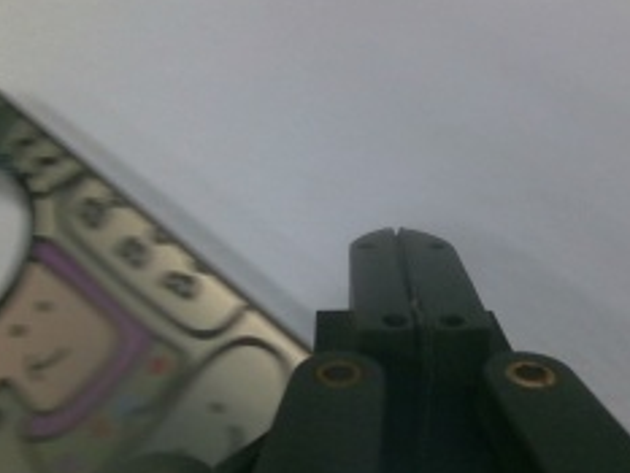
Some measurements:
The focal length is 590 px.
**Depth reading at the spot at (198, 55), in centimetres? A rough figure will do. Number only.**
17

**ok so the spot at (509, 222) and the spot at (133, 409), which one is further away from the camera in this shot**
spot at (509, 222)

**How far does the camera sit from the spot at (501, 460), in centimetres? A rough figure will do. Number only.**
6

**Is it the case that the spot at (85, 233) lies farther from the camera than the spot at (125, 139)? Write 1 for yes and 0 for no.**
0

**What's the depth of the spot at (212, 214) in this frame, in centimetres? A rough figure will do. Number only.**
15

**So how far is the spot at (133, 409) from the spot at (198, 55), in centimetres? A rough figure will do. Number only.**
10

**In three-dimensional space, how far apart are the spot at (509, 222) and the spot at (125, 139), in centimetres? A rough figure will do. Number only.**
10

